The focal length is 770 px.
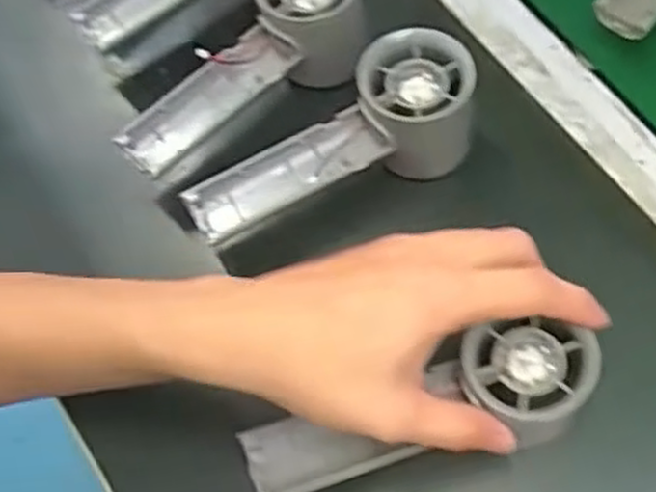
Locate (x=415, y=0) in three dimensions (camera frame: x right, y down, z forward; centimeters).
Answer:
(5.5, -14.5, 47.8)

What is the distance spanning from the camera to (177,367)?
0.308 meters

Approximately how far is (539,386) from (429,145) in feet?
0.464

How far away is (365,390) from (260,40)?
0.774ft

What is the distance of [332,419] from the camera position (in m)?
0.295

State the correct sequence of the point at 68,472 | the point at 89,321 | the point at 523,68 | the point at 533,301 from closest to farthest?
1. the point at 533,301
2. the point at 89,321
3. the point at 523,68
4. the point at 68,472

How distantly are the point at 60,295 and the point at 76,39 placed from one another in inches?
9.80

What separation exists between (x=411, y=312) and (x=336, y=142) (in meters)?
0.152

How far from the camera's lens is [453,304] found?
0.952ft

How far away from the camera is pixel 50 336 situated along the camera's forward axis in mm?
335

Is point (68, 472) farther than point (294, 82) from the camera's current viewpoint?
Yes

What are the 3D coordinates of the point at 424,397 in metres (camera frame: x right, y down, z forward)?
(0.039, 0.060, 0.298)

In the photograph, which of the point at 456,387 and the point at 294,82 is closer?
the point at 456,387

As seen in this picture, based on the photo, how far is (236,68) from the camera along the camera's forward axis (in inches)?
17.56

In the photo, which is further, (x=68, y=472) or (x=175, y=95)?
(x=68, y=472)

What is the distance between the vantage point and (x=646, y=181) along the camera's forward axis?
0.405 m

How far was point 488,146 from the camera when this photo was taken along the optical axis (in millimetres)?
457

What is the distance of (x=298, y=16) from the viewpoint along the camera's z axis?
1.391 ft

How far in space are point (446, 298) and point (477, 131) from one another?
19.1 cm

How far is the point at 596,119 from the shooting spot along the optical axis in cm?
43.4

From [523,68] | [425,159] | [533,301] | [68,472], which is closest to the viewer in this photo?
[533,301]

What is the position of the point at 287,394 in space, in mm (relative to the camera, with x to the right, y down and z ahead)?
(-15, 56, 292)

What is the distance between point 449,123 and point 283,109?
0.411ft
